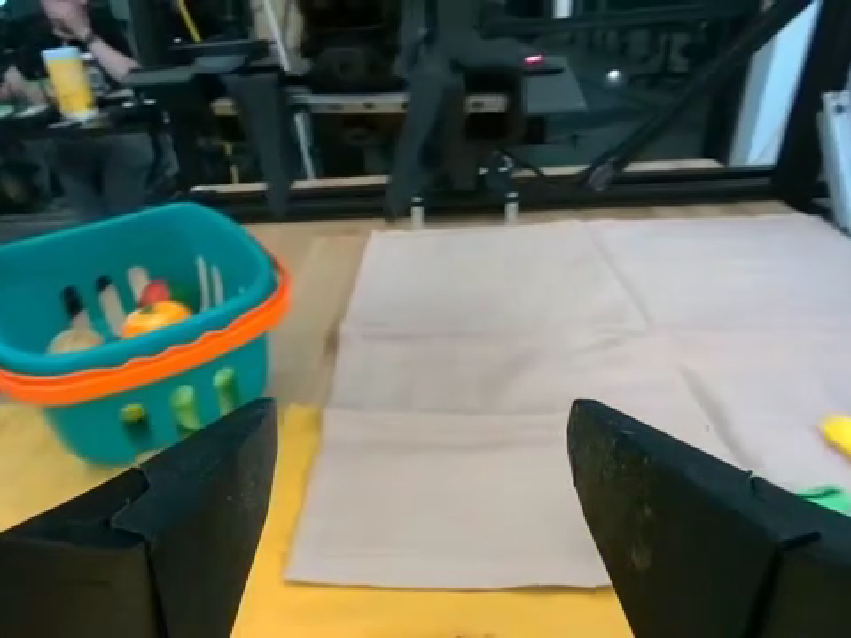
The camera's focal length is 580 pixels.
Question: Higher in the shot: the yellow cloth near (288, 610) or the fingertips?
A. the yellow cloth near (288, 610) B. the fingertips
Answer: B

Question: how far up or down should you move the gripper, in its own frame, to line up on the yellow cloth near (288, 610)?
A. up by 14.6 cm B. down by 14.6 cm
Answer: B

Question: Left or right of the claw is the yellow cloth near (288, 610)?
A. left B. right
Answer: A

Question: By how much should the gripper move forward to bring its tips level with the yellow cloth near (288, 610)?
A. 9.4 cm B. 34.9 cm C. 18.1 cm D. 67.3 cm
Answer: A

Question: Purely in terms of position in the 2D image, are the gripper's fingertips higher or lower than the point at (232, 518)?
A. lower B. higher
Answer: B

